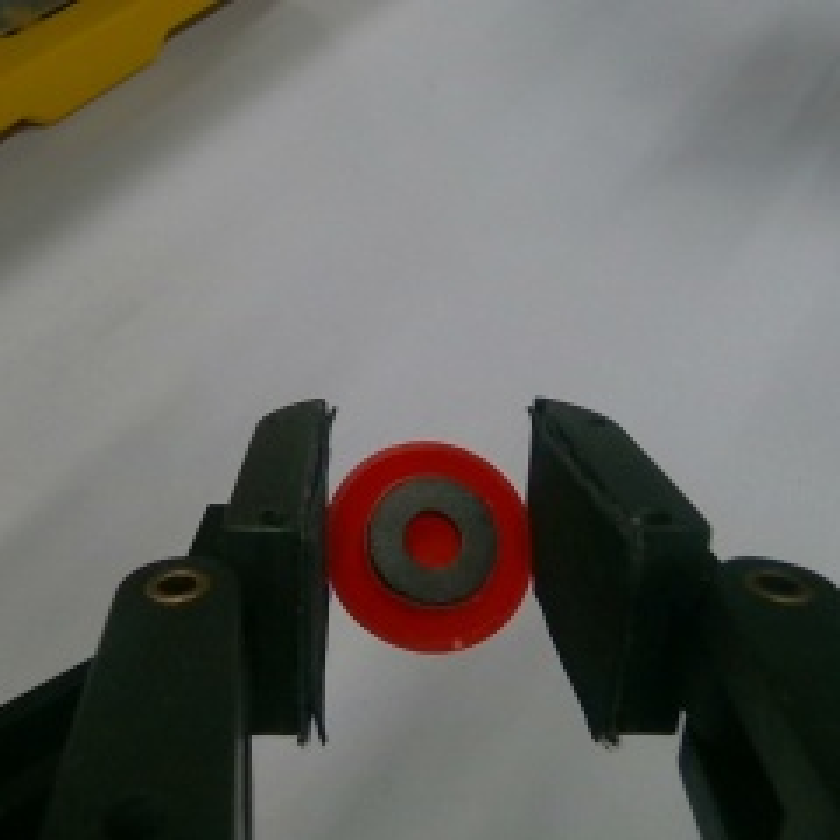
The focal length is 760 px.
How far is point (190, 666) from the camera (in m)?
0.061
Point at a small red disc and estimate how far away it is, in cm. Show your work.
Location: (428, 624)
Opposite edges: (418, 442), (438, 647)
Apparent span = sqrt((438 - 418)^2 + (647 - 442)^2) = 206 px
Physical span ≈ 2.4 cm
Depth = focal length * physical span / apparent span = 760 * 2.4 / 206 = 8.9 cm
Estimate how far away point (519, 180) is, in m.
0.257
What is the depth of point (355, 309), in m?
0.223
